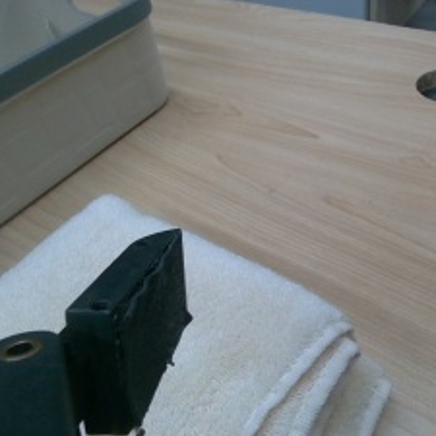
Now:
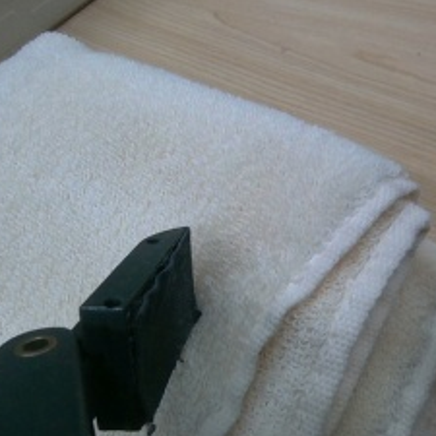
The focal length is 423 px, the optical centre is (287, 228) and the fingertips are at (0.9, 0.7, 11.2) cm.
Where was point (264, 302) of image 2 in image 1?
[253, 405]
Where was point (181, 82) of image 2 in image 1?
[202, 243]
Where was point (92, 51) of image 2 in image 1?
[139, 215]
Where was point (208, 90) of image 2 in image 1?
[220, 250]
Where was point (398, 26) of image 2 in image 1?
[356, 177]
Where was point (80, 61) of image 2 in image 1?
[132, 224]
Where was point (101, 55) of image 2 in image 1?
[146, 219]
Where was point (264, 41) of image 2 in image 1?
[255, 183]
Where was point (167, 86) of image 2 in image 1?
[193, 247]
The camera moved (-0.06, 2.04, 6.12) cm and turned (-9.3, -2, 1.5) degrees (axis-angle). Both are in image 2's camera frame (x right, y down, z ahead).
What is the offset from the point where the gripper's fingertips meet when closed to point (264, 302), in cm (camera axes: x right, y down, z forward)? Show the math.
Same point in image 1: (253, 405)
Lens distortion: small
Without the rotation = (253, 405) rotated by (9.3, 2, -1.5) degrees = (273, 329)
Disparity in y = 329 - 302 = 27 px
Pixels from centre = 329 - 228 = 101 px
Depth = (focal length * move down - pixels from centre * move ahead) / disparity = (423 * 2.04 - 101 * 6.12) / 27 = (862.92 - 618.12) / 27 = 244.8 / 27 = 9.1 cm
Right of the camera = (x - centre x) * depth / focal length = (264 - 287) * 9.1 / 423 = -0.5 cm
Down from the camera = (y - centre y) * depth / focal length = (302 - 228) * 9.1 / 423 = 1.6 cm
Offset = (right, down, depth) - fingertips = (-0.5, 1.6, 9.1) - (0.9, 0.7, 11.2) = (-1.4, 0.9, -2.1) cm
Would closing now pinch that exact spot? yes
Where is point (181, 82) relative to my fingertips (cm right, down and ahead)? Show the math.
Same point in image 1: (202, 243)
Lens distortion: small
Without the rotation = (202, 243) rotated by (9.3, 2, -1.5) degrees = (216, 176)
Disparity in y = 176 - 82 = 94 px
Pixels from centre = 176 - 228 = -52 px
Depth = (focal length * move down - pixels from centre * move ahead) / disparity = (423 * 2.04 - (-52) * 6.12) / 94 = (862.92 - (-318.24)) / 94 = 1181.16 / 94 = 12.6 cm
Right of the camera = (x - centre x) * depth / focal length = (181 - 287) * 12.6 / 423 = -3.2 cm
Down from the camera = (y - centre y) * depth / focal length = (82 - 228) * 12.6 / 423 = -4.3 cm
Offset = (right, down, depth) - fingertips = (-3.2, -4.3, 12.6) - (0.9, 0.7, 11.2) = (-4.1, -5.0, 1.4) cm
Would closing now pinch that exact spot? no
